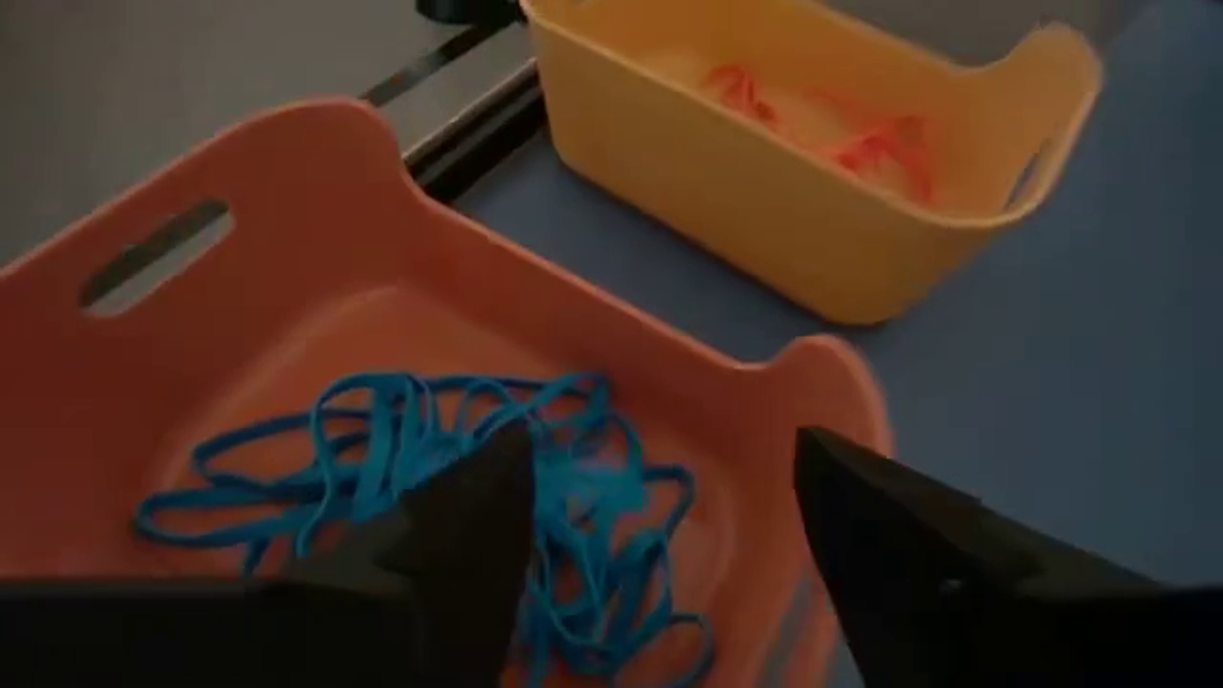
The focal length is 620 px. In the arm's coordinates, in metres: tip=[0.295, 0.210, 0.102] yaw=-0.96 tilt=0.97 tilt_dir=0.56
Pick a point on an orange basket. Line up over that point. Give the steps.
Orange basket: pixel (350, 283)
Spot straight below the gripper: (627, 598)
Gap right in the image ~ -0.107 m
Gap up in the image ~ 0.112 m
Image right, in the arm's axes = (cos(yaw), sin(yaw)) = (cos(-0.96), sin(-0.96)) = (0.574, -0.819)
Image up, in the arm's axes = (-sin(yaw), cos(yaw)) = (0.819, 0.574)
Move = gap right * image right + gap up * image up = -0.107 * (0.574, -0.819) + 0.112 * (0.819, 0.574) = (0.030, 0.152) m
New position = tip + move = (0.295, 0.210) + (0.030, 0.152) = (0.325, 0.362) m
Length of the move = sqrt(0.030**2 + 0.152**2) = 0.155 m
Lined up before moving (within 0.02 m)? 0.155 >= 0.02, so no
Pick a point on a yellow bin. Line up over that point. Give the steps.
Yellow bin: pixel (851, 247)
Spot straight below the gripper: (627, 598)
Gap right in the image ~ 0.075 m
Gap up in the image ~ 0.106 m
Image right, in the arm's axes = (cos(yaw), sin(yaw)) = (cos(-0.96), sin(-0.96)) = (0.574, -0.819)
Image up, in the arm's axes = (-sin(yaw), cos(yaw)) = (0.819, 0.574)
Move = gap right * image right + gap up * image up = 0.075 * (0.574, -0.819) + 0.106 * (0.819, 0.574) = (0.130, -0.001) m
New position = tip + move = (0.295, 0.210) + (0.130, -0.001) = (0.425, 0.209) m
Length of the move = sqrt(0.130**2 + (-0.001)**2) = 0.130 m
Lined up before moving (within 0.02 m)? 0.130 >= 0.02, so no
